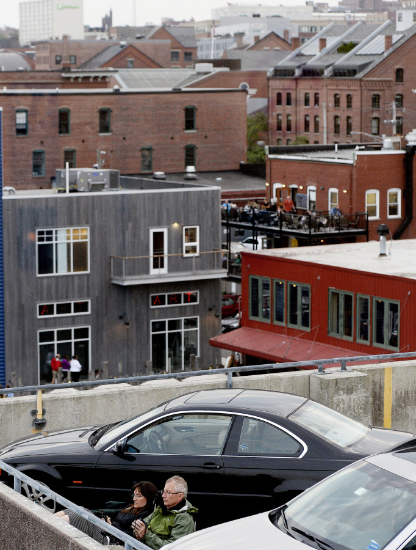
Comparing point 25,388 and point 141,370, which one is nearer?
point 25,388

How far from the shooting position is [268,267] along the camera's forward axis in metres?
36.0

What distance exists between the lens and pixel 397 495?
6.50 metres

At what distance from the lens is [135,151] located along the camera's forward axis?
235ft

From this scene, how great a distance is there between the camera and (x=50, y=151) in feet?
226

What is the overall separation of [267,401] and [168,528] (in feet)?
6.78

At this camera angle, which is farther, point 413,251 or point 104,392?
point 413,251

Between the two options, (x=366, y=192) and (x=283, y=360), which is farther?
(x=366, y=192)

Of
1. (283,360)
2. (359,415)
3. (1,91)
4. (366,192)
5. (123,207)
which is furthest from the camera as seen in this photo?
(1,91)

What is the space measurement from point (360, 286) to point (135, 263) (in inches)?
510

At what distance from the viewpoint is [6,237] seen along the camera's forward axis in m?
38.2

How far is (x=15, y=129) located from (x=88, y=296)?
3069 cm

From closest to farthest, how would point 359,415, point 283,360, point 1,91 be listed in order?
point 359,415
point 283,360
point 1,91

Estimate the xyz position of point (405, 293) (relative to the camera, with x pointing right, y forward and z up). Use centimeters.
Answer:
(647, 2935, -61)

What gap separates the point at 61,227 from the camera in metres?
39.3

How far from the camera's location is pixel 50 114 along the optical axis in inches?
2684

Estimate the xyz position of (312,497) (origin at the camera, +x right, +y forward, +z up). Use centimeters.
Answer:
(83, 708, -176)

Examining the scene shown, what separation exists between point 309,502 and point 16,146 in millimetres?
63498

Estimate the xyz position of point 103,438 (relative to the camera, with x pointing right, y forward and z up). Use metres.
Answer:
(-1.13, 9.66, -1.76)

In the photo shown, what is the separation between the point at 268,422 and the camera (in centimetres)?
885

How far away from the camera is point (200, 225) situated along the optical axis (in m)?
42.8

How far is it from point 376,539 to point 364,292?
25.4 metres

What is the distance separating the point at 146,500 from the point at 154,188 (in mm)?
39875
